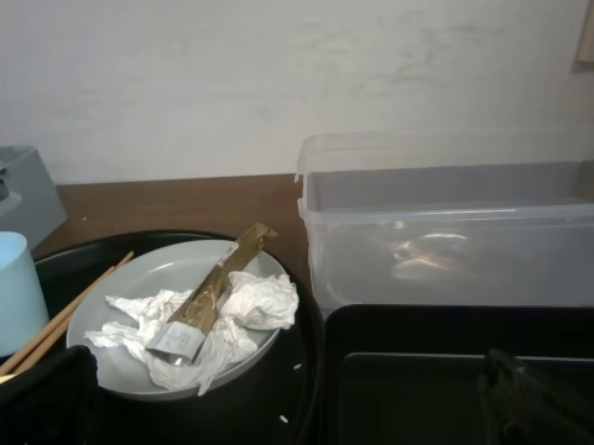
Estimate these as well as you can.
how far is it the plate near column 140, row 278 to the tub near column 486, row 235 About 31.1 cm.
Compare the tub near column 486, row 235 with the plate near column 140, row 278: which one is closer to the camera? The tub.
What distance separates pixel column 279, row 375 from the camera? About 29.2 cm.
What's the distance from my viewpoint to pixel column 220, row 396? About 28.0 cm.
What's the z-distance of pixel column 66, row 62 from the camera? About 54.7 cm.
